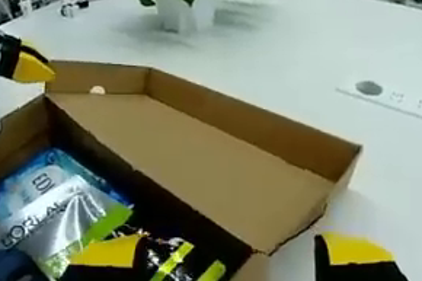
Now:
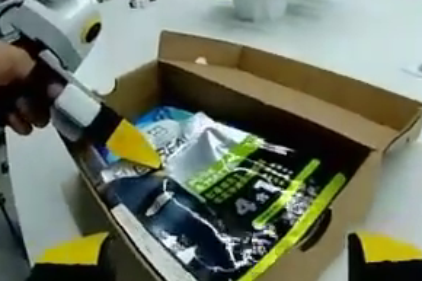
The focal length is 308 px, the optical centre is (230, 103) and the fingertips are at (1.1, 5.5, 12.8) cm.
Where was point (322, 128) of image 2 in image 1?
[194, 210]
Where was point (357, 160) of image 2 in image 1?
[238, 256]
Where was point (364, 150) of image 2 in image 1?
[245, 248]
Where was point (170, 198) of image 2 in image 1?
out of view
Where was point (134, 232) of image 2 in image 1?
out of view
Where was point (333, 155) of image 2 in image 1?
[211, 243]
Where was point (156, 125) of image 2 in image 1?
[42, 173]
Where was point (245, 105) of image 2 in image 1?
[120, 163]
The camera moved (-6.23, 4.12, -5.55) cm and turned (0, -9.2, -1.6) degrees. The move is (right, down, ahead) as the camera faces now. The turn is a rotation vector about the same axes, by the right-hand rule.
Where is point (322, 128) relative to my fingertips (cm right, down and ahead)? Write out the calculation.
Same point in image 1: (194, 210)
Lens distortion: small
Corrected for the turn = (194, 210) rotated by (0, 9.2, 1.6) degrees = (241, 209)
Shift in x = 241 - 322 = -81 px
Pixels from centre = 241 - 230 = 11 px
Depth = (focal length * move right - pixels from centre * move ahead) / shift = (308 * (-6.23) - 11 * (-5.55)) / (-81) = (-1918.84 - (-61.05)) / (-81) = -1857.79 / (-81) = 22.9 cm
Right of the camera ~ 7.1 cm
Down from the camera ~ 2.0 cm
Offset = (right, down, depth) - fingertips = (7.1, 2.0, 22.9) - (1.1, 5.5, 12.8) = (6.0, -3.5, 10.1) cm
Between the fingers? no
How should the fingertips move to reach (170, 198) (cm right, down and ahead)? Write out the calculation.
Same point in image 1: out of view, so can't triangulate
Depth by eye ~ 20.9 cm
Right of the camera ~ -4.2 cm
Down from the camera ~ 6.8 cm
Offset = (right, down, depth) - fingertips = (-4.2, 6.8, 20.9) - (1.1, 5.5, 12.8) = (-5.3, 1.3, 8.1) cm
Between the fingers? no
